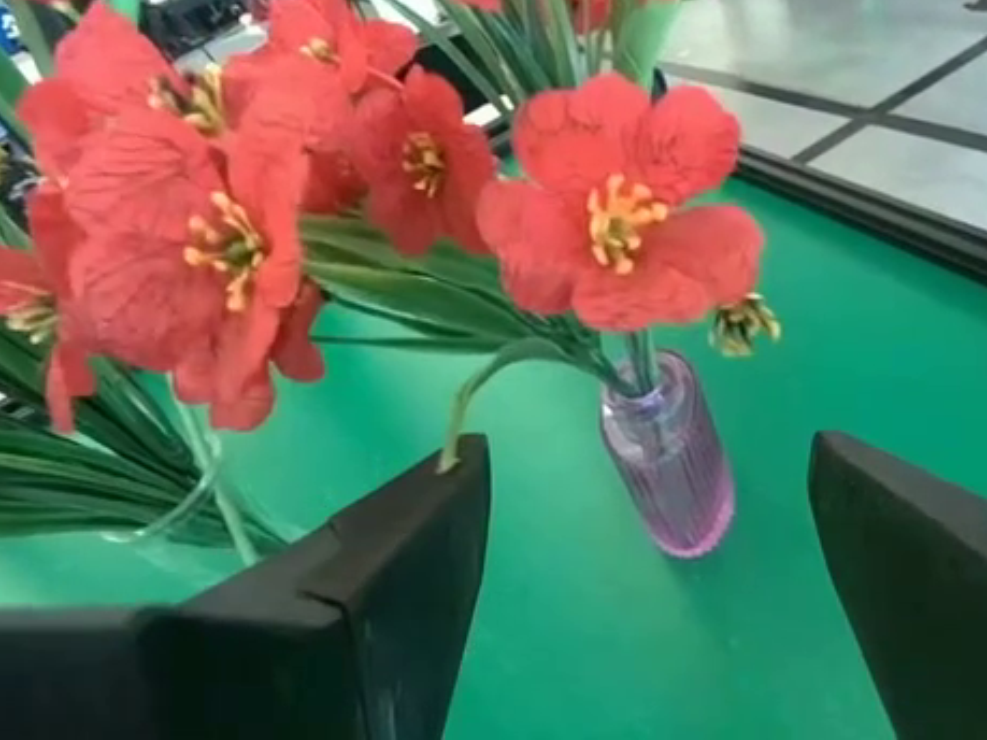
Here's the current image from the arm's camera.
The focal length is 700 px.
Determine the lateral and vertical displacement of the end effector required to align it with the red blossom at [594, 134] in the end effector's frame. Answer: 0.8 centimeters left, 4.8 centimeters up
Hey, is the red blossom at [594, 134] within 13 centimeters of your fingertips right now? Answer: yes
